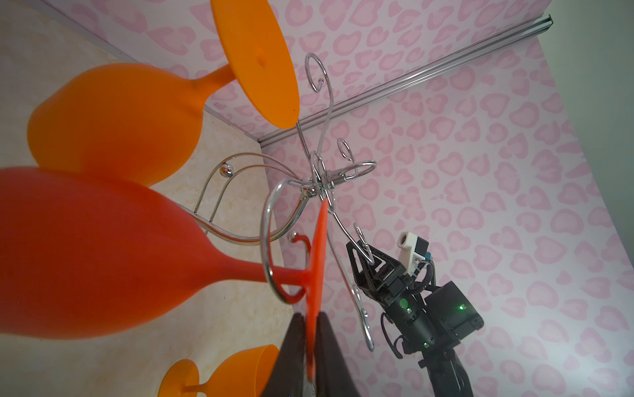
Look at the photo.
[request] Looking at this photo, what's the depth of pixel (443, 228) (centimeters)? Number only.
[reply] 70.8
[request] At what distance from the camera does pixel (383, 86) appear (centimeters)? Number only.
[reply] 75.6
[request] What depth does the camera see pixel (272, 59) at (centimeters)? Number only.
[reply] 12.9
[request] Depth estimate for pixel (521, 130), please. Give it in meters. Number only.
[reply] 0.661
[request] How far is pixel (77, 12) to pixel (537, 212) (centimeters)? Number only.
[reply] 111.5
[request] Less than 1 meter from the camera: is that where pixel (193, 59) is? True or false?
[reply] true
